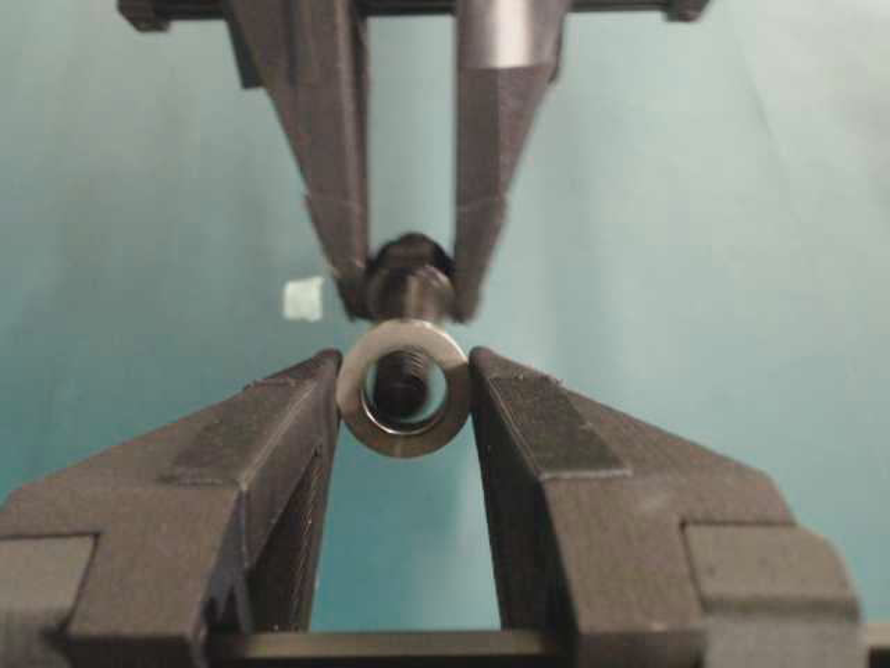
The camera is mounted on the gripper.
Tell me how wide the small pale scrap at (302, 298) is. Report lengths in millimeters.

12 mm

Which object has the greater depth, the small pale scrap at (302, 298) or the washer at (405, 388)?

The small pale scrap

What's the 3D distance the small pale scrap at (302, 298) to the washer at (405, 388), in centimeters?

11.3 cm

